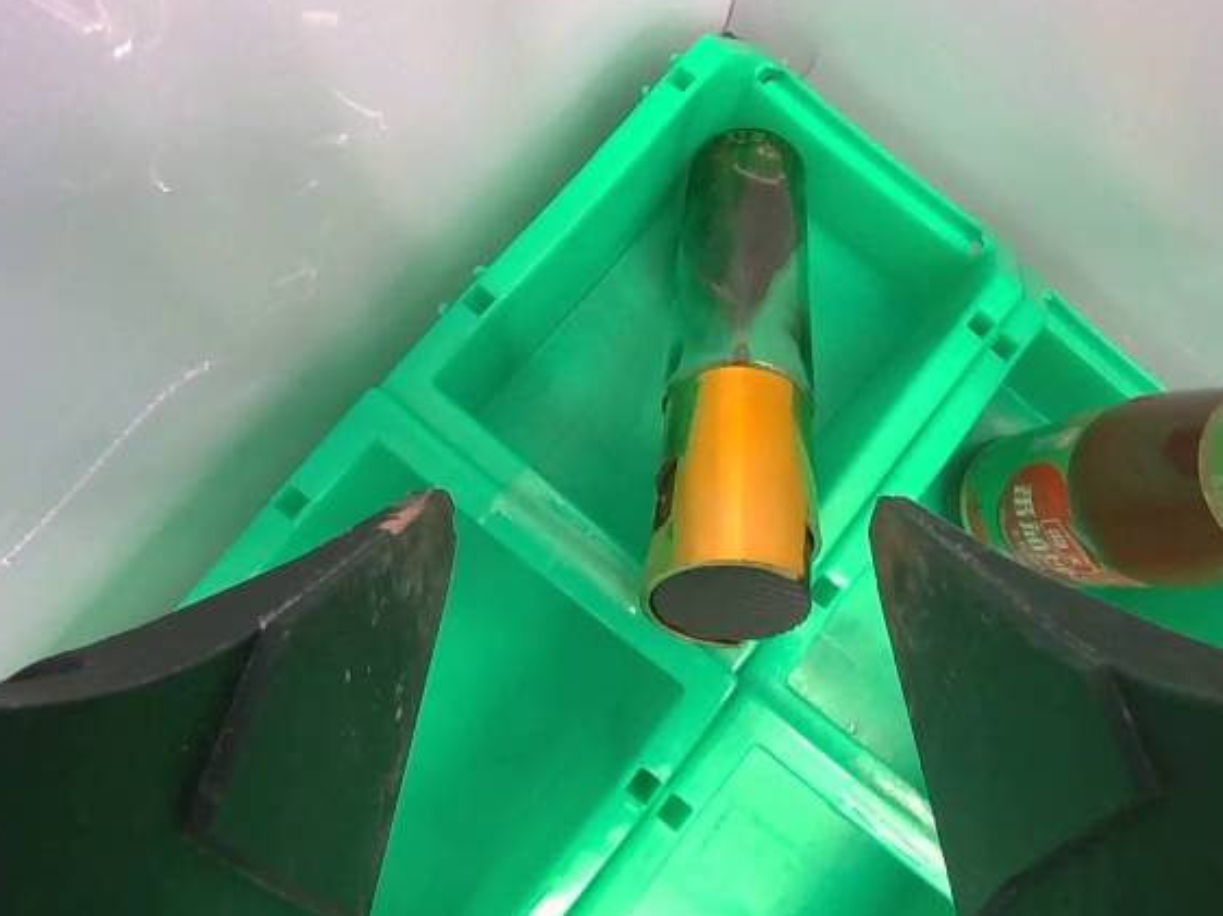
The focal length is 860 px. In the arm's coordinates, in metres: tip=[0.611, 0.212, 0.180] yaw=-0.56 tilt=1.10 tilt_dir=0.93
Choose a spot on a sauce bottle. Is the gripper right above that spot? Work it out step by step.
Sauce bottle: at (1195, 486)
Spot straight below the gripper: (620, 543)
Gap right in the picture ~ 0.127 m
Gap up in the picture ~ 0.011 m
Picture right, in the arm's axes = (cos(yaw), sin(yaw)) = (cos(-0.56), sin(-0.56)) = (0.847, -0.531)
Picture up, in the arm's axes = (-sin(yaw), cos(yaw)) = (0.531, 0.847)
Move = gap right * picture right + gap up * picture up = 0.127 * (0.847, -0.531) + 0.011 * (0.531, 0.847) = (0.113, -0.058) m
New position = tip + move = (0.611, 0.212) + (0.113, -0.058) = (0.724, 0.154) m
Distance to move = sqrt(0.113**2 + (-0.058)**2) = 0.127 m
Lined up (within 0.02 m)? 0.127 >= 0.02, so no
